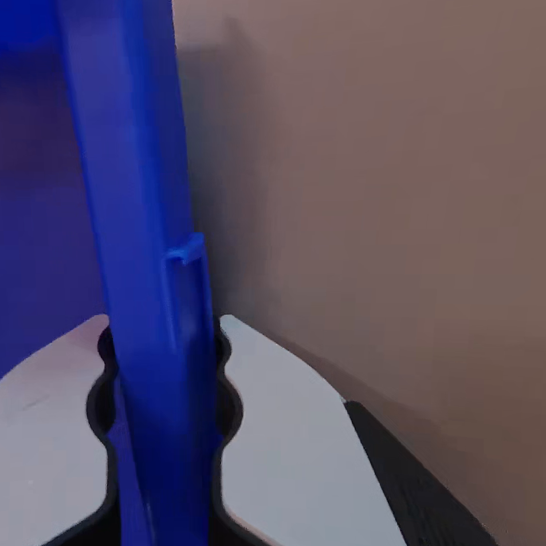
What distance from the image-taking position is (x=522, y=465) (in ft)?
0.49

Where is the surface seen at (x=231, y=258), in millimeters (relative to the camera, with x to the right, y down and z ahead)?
(-14, -3, 141)

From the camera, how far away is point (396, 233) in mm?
138

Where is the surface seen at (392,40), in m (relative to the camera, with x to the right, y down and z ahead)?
(0.025, -0.052, 0.128)

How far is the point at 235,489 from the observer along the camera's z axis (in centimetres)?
7.1

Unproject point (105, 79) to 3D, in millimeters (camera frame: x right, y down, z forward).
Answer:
(-30, -33, 83)

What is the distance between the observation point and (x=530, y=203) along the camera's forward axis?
0.13 m

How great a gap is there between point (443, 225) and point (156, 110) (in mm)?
82

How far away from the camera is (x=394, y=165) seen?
0.440 ft

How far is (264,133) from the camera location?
0.13 metres

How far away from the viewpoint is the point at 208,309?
116 millimetres

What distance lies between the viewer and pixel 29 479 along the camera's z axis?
64 mm

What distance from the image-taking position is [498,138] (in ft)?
0.43
